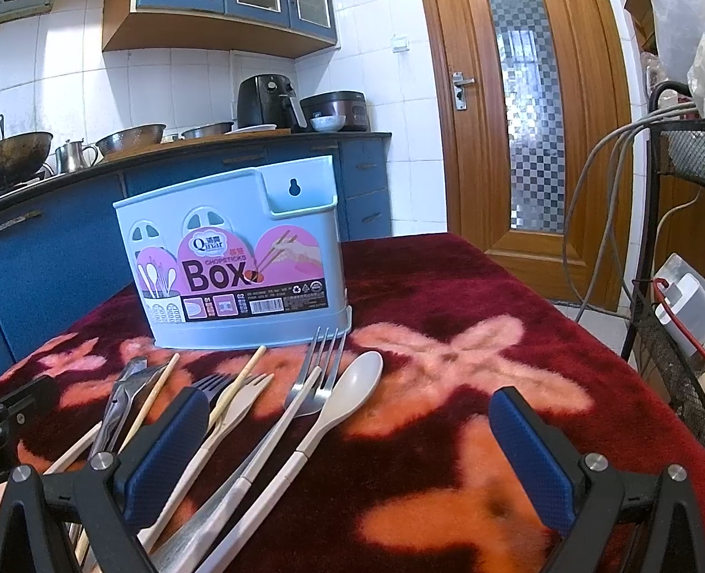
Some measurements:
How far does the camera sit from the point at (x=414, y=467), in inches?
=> 5.3
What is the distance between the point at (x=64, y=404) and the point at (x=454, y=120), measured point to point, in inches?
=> 62.8
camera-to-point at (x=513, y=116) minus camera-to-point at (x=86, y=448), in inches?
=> 42.2
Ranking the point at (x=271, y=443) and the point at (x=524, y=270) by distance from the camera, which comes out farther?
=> point at (x=524, y=270)
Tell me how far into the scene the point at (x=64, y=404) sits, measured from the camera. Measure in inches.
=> 7.2
